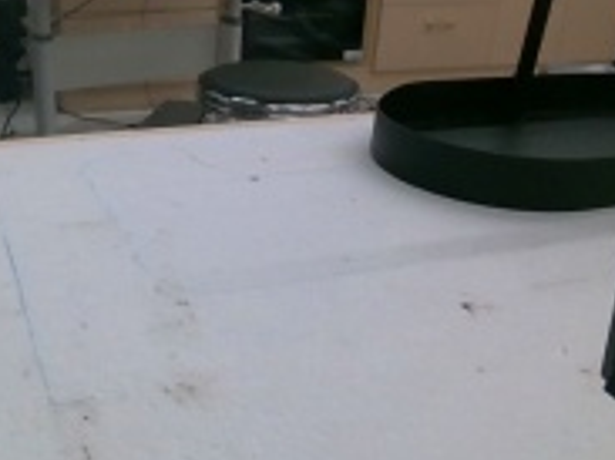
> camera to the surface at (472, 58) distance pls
About 3326 mm.
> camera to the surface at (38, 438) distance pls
About 214 mm.
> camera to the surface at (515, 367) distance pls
About 278 mm.
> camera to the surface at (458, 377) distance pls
About 268 mm.
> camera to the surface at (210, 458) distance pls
About 217 mm.
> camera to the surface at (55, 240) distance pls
About 332 mm.
